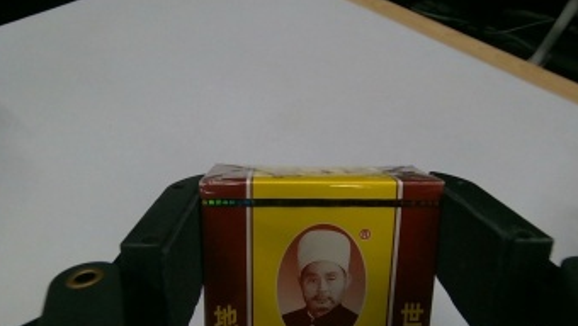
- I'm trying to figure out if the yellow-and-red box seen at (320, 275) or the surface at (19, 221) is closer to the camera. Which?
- The yellow-and-red box seen at (320, 275)
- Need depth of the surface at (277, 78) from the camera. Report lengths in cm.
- 34.1 cm
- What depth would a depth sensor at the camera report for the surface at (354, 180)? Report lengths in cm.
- 8.6 cm
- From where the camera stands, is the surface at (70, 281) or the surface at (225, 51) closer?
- The surface at (70, 281)
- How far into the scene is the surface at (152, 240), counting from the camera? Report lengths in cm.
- 6.6 cm
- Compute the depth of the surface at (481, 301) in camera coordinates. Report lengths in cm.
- 7.3 cm
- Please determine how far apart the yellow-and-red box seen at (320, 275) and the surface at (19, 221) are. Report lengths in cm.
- 23.1 cm
